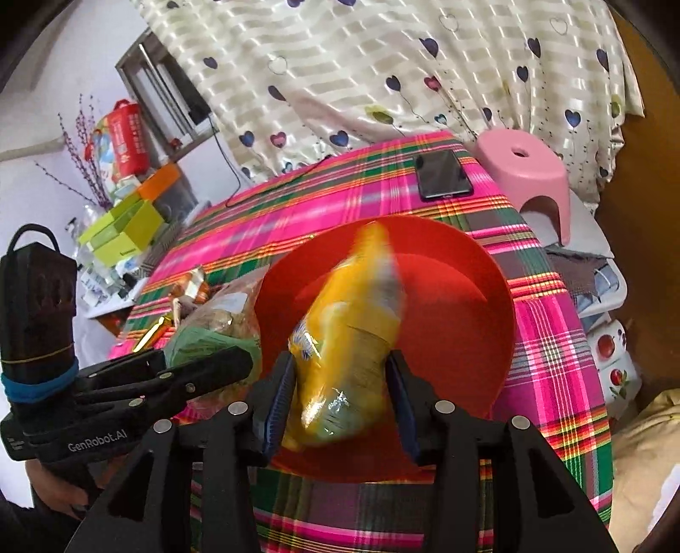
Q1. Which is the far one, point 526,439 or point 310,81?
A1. point 310,81

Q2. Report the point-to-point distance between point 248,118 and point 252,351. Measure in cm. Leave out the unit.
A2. 68.3

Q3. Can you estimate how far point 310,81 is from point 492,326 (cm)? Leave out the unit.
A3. 61.8

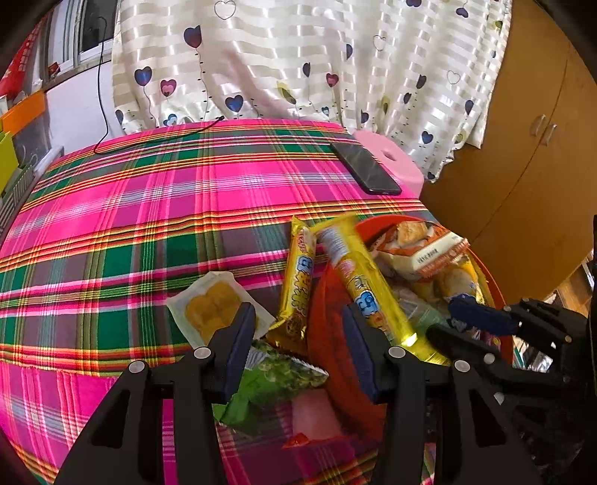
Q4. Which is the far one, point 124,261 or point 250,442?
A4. point 124,261

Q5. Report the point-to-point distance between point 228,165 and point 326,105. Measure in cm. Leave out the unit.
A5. 45.6

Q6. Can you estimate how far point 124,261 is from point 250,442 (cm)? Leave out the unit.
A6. 20.2

